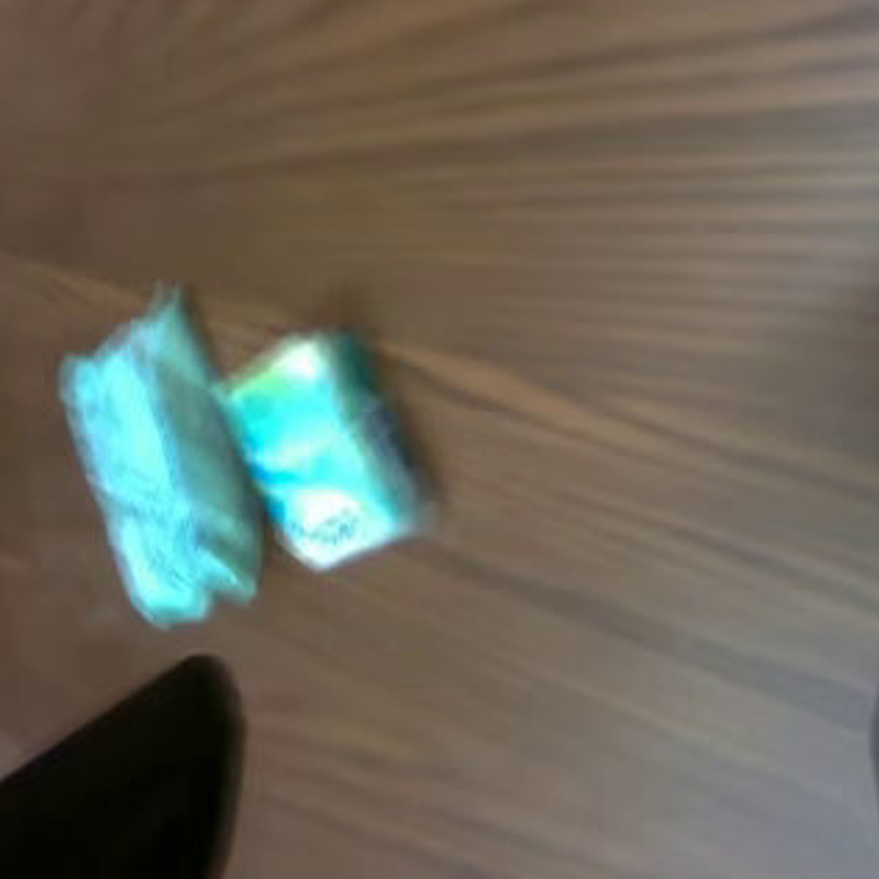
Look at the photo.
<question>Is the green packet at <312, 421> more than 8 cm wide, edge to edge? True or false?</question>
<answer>False.</answer>
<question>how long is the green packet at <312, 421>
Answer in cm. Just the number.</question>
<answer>8.2</answer>
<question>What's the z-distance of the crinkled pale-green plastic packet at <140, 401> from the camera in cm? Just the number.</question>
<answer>36.6</answer>
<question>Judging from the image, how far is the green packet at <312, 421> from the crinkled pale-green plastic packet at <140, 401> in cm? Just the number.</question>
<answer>9.3</answer>
